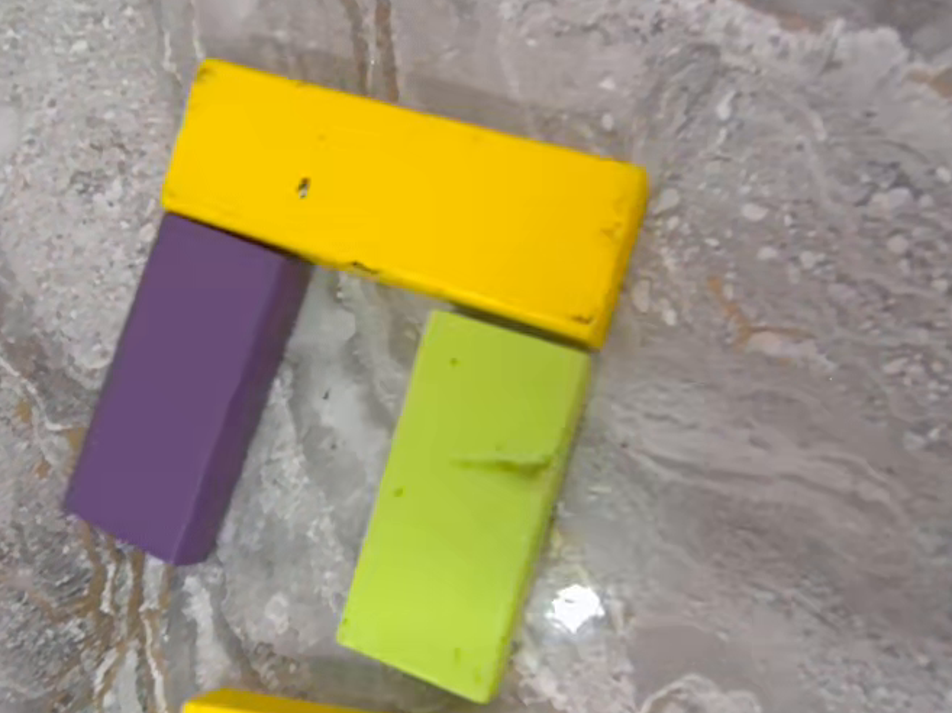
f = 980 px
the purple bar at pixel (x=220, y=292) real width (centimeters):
3.1
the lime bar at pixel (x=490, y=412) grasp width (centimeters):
3.0
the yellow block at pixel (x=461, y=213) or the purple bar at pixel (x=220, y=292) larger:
yellow block
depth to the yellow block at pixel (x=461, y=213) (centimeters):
17.7
